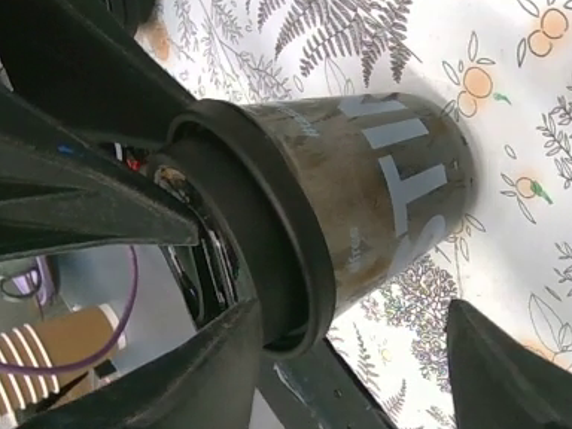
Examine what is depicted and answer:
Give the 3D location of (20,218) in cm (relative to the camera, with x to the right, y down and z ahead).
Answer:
(-8.4, 0.1, 19.7)

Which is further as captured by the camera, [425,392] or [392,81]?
[425,392]

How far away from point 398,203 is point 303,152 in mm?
40

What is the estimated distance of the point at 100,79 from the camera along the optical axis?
0.207 m

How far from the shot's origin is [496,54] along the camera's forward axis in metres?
0.203

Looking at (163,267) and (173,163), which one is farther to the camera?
(163,267)

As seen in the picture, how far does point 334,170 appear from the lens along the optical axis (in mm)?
177

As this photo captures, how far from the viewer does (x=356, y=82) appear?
26.6 centimetres

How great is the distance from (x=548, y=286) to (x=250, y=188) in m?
0.126

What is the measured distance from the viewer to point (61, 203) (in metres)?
0.188

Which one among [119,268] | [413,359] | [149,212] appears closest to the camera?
[149,212]

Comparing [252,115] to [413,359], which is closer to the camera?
[252,115]

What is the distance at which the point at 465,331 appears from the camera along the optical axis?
0.376 feet

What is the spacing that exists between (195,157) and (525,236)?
128 millimetres

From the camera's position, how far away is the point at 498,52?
0.664 ft

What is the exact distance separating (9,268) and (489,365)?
837 millimetres

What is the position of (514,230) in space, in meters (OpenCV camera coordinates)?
(0.089, 0.006, 0.220)

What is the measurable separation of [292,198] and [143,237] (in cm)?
5.8

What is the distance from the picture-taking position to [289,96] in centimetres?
31.0

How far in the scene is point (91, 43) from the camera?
198 mm

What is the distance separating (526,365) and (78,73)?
0.173 metres

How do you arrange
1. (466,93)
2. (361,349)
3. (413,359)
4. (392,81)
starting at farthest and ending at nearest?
(361,349) → (413,359) → (392,81) → (466,93)

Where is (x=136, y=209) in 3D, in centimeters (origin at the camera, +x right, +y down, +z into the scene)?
(-4.5, -0.1, 18.4)
